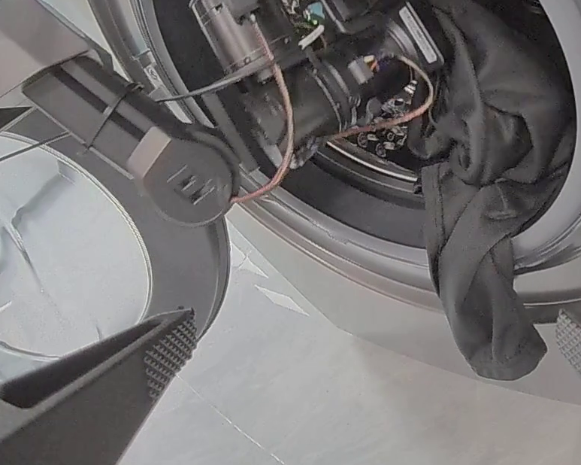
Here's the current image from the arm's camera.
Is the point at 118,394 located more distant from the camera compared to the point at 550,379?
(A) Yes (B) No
(B)
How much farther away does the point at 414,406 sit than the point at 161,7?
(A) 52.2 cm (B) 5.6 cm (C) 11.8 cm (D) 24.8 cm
(D)
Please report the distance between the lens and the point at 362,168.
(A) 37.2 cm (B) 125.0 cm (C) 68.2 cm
(A)
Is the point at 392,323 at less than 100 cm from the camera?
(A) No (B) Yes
(B)
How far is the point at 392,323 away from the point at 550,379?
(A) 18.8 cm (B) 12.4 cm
(A)
